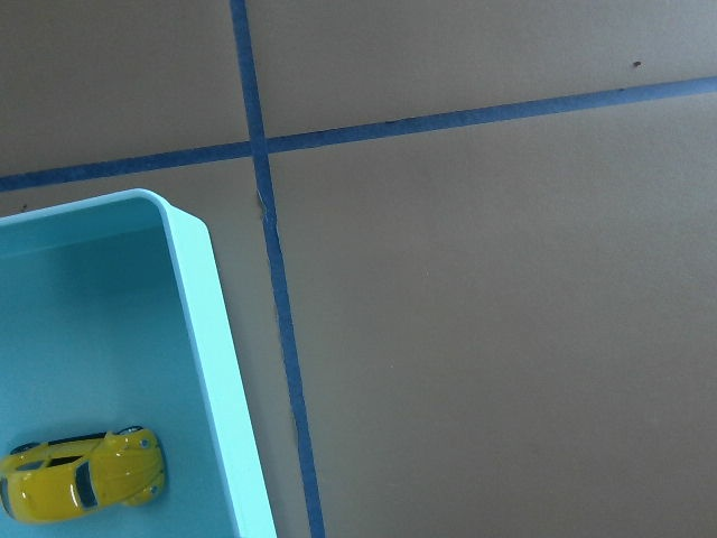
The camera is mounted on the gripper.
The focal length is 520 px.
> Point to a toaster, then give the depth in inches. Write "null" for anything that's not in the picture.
null
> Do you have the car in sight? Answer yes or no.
yes
